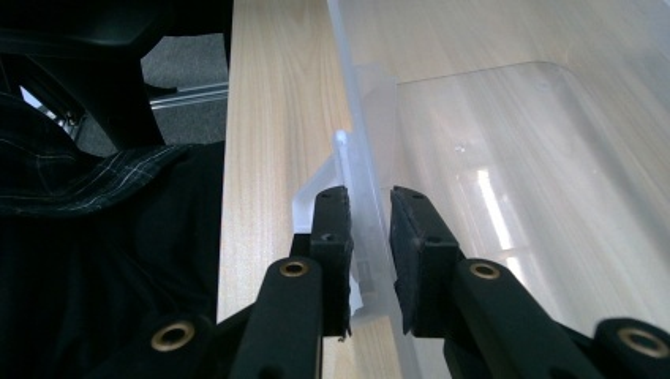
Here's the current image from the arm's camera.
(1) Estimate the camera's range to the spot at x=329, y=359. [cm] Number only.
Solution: 17.8
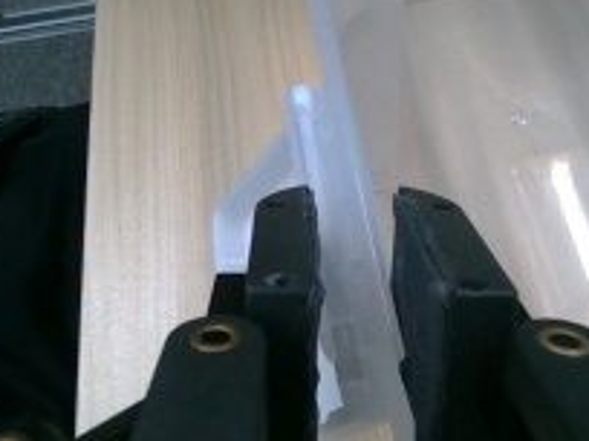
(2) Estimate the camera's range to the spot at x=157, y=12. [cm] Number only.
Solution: 28.9
